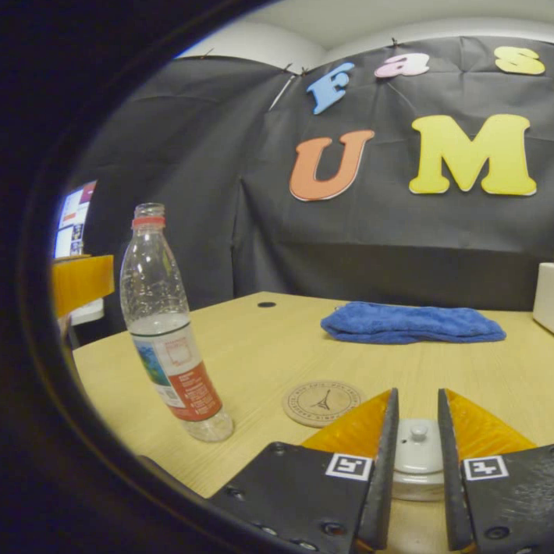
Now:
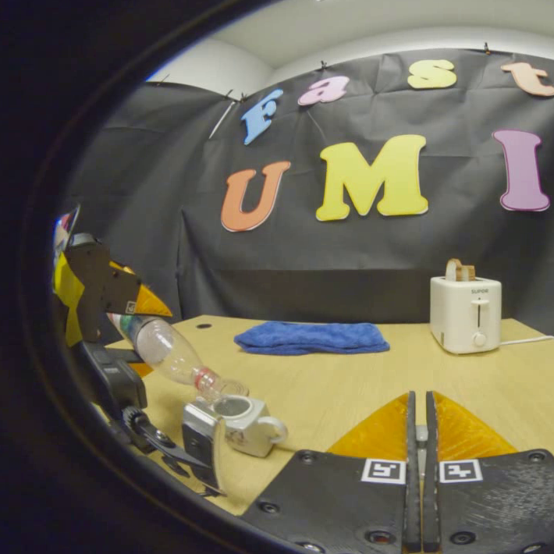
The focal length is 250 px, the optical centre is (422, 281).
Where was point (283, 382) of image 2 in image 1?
[406, 379]
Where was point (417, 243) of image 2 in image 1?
[525, 226]
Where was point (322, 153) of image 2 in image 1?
[414, 123]
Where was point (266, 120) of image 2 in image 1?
[338, 91]
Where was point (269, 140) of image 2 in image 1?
[344, 110]
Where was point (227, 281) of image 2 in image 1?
[295, 254]
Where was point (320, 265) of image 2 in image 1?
[414, 242]
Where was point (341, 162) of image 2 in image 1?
[437, 134]
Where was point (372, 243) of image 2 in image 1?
[475, 221]
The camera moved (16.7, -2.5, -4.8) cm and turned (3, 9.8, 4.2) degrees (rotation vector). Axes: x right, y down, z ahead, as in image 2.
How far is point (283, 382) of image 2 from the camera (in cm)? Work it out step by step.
In image 1: (406, 379)
Lens distortion: too large to triangulate
Estimated depth: about 33.4 cm
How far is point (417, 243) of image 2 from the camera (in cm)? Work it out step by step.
In image 1: (525, 226)
Lens distortion: too large to triangulate
Estimated depth: about 71.4 cm
